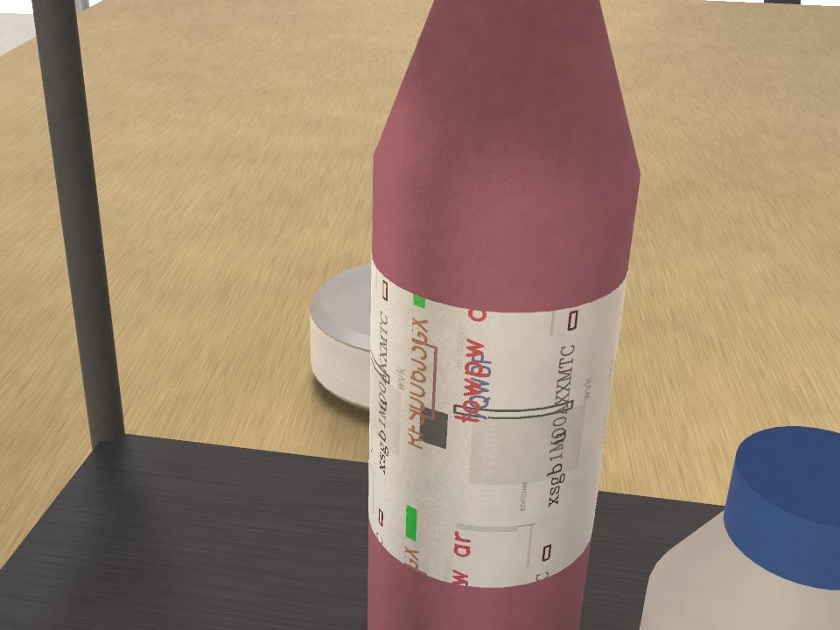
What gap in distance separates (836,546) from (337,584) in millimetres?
173

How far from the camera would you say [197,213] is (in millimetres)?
609

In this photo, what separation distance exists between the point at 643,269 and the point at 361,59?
480 mm

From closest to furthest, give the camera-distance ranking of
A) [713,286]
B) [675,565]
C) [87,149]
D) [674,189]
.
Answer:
[675,565] < [87,149] < [713,286] < [674,189]

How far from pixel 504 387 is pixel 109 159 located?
527mm

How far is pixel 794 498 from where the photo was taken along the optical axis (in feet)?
0.572

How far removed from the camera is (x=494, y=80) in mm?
205

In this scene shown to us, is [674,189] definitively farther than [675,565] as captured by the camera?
Yes

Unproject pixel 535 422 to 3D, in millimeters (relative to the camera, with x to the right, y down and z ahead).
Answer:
(26, 24, 232)

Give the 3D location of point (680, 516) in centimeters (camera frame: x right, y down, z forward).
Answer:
(8.6, 6.7, 34.4)

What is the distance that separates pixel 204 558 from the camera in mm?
318

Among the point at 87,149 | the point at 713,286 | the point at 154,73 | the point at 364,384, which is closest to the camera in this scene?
the point at 87,149

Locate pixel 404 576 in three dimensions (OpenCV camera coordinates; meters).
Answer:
(-0.004, 0.066, 0.261)

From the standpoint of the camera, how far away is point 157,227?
58.9 centimetres

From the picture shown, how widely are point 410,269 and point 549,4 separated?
61 mm

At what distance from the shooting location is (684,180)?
27.10 inches

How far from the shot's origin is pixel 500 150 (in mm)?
206

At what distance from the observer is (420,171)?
0.214 m

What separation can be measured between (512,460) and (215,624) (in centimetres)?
11.2

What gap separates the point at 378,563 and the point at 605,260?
0.103m

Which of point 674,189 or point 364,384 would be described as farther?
point 674,189

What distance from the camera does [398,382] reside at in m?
0.238
